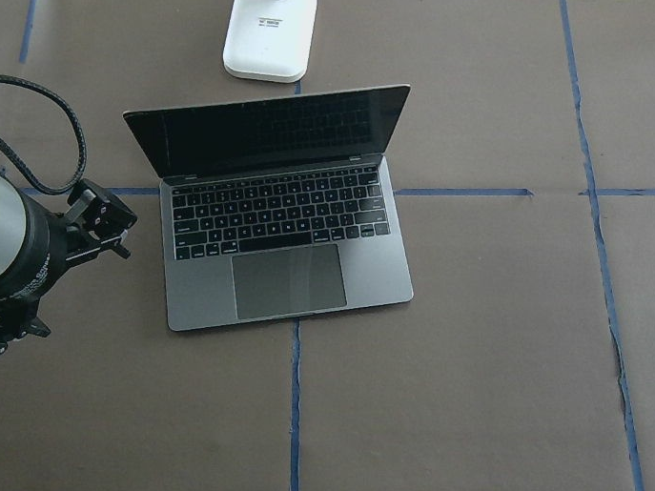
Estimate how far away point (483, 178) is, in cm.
90.2
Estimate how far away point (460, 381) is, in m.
0.812
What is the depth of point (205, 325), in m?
0.828
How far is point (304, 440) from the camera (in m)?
0.784
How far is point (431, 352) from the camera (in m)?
0.821
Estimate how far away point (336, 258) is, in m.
0.855
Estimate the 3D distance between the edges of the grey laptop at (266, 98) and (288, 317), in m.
0.306
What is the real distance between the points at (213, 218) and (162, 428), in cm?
27.1
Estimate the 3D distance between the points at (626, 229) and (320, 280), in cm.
41.6
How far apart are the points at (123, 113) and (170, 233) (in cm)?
18.5
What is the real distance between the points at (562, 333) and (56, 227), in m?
0.626
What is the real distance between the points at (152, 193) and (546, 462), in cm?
59.9
